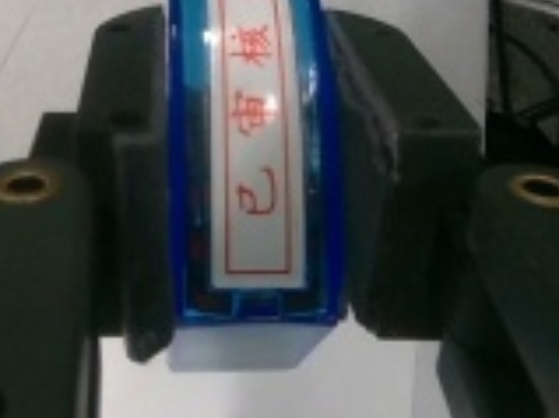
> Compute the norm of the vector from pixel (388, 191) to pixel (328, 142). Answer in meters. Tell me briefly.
A straight line from pixel (388, 191) to pixel (328, 142) would be 0.016 meters long.
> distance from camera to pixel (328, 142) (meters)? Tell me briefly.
The range from the camera to pixel (328, 142) is 0.101 meters.
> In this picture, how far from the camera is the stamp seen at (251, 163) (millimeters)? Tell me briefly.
Looking through the camera, the stamp seen at (251, 163) is about 99 millimeters away.
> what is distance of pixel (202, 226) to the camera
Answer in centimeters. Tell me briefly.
Pixel (202, 226) lies at roughly 9.8 centimeters from the camera.
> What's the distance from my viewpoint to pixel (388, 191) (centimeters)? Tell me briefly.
Pixel (388, 191) lies at roughly 8.8 centimeters from the camera.
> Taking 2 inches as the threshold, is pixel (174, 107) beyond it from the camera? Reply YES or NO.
YES
